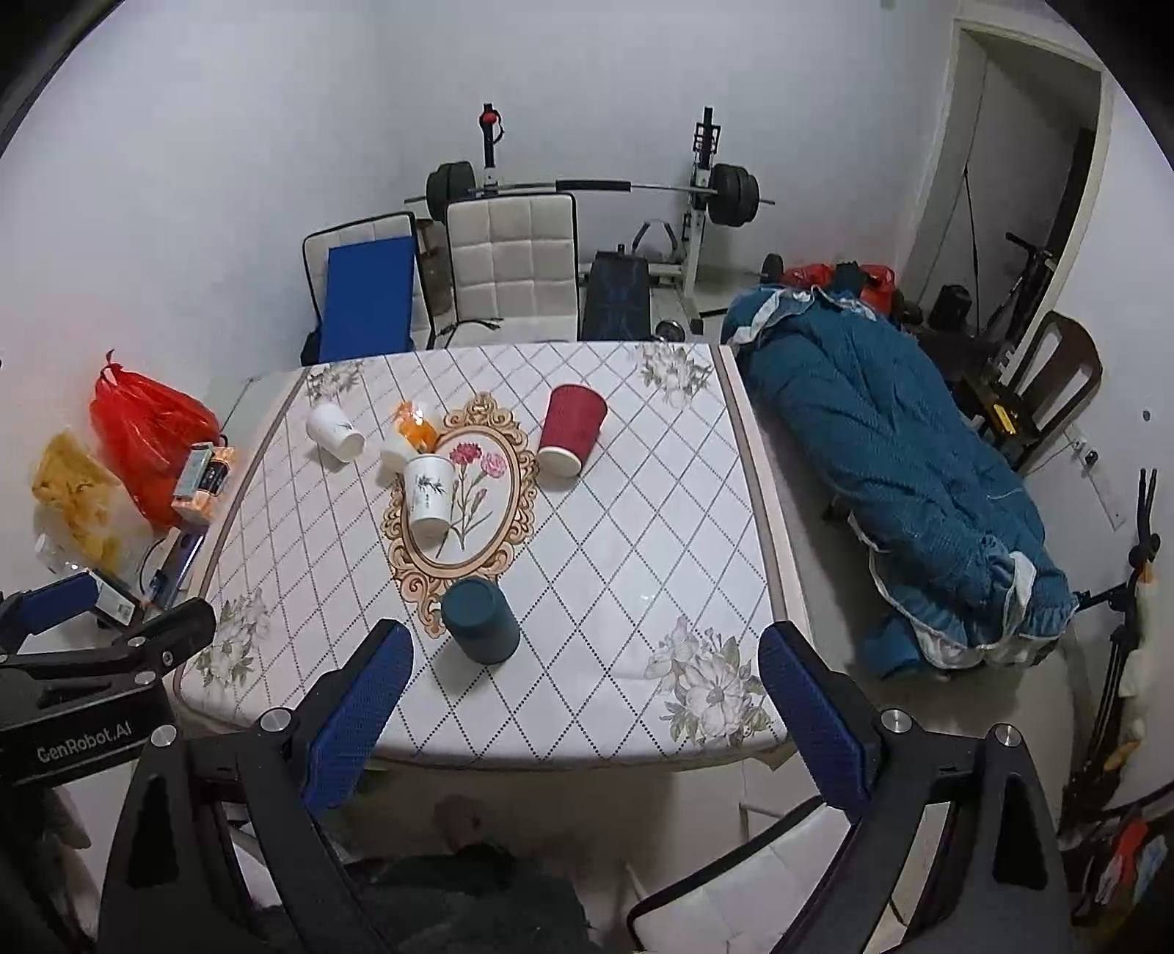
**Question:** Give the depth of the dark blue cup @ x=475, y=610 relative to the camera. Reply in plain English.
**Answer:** Close to 40.7 centimeters.

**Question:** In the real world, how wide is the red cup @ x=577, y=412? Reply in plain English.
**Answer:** The red cup @ x=577, y=412: about 7.4 centimeters.

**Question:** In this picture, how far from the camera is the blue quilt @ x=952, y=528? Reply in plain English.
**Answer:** 85.2 centimeters or so.

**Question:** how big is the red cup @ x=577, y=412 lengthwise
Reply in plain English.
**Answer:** 13.0 centimeters end to end.

